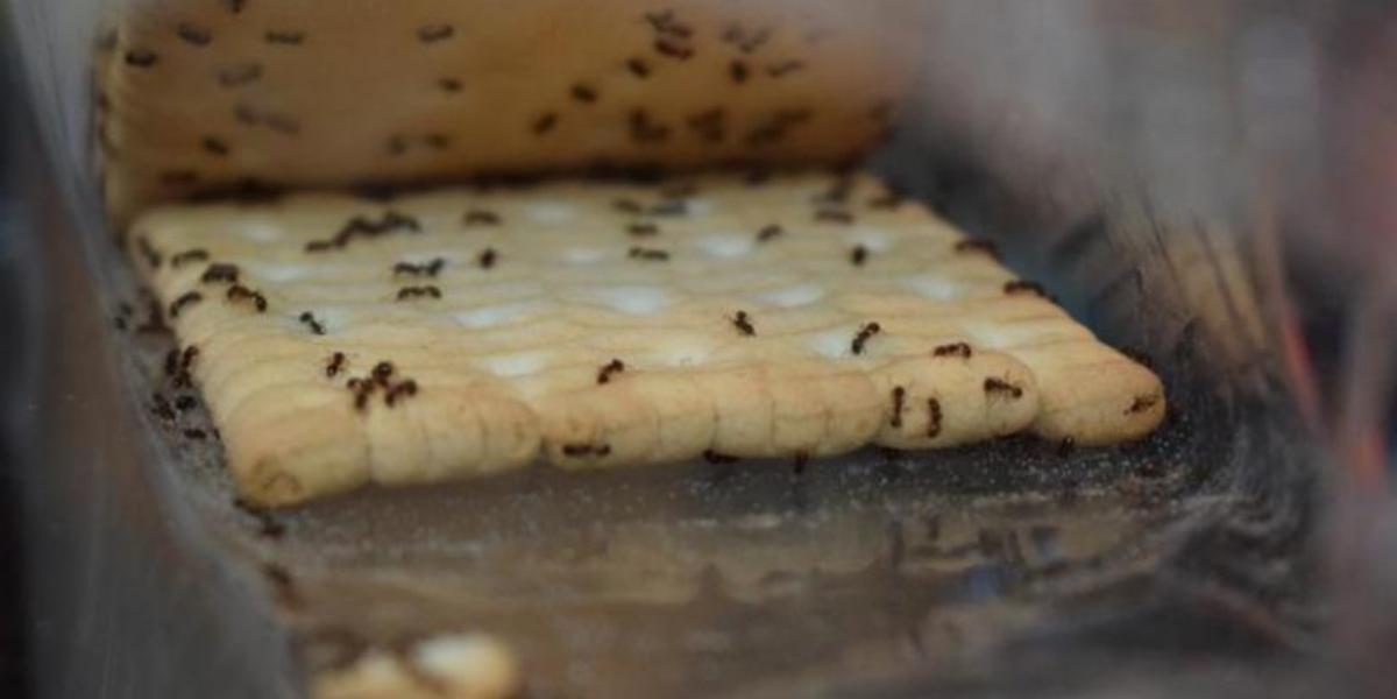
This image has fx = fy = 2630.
Pixel x=706, y=112 and the cracker at x=610, y=329 are 0.030 m apart.
Of the two, the cracker at x=610, y=329 and pixel x=706, y=112, the farther is pixel x=706, y=112.
Relative to the camera, pixel x=163, y=223 sits at a depth of 0.158 m.
The distance from pixel x=163, y=223 to pixel x=1327, y=396 is 0.069 m.
